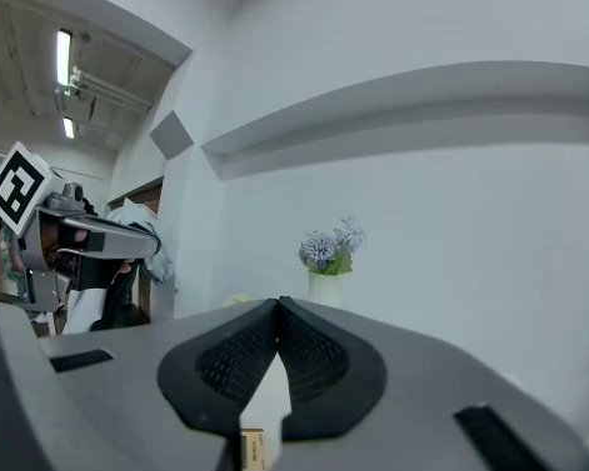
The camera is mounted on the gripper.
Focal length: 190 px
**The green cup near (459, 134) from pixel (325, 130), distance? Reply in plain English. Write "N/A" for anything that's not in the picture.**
N/A

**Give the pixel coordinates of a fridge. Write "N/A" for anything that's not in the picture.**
N/A

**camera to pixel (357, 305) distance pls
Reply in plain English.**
The distance from the camera to pixel (357, 305) is 53.8 cm.

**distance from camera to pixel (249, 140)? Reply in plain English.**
The depth of pixel (249, 140) is 73.8 cm.

